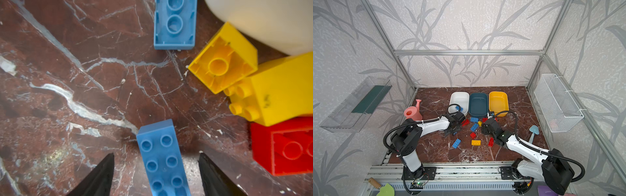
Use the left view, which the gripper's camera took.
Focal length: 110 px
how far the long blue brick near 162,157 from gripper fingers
Estimated at 0.5 in.
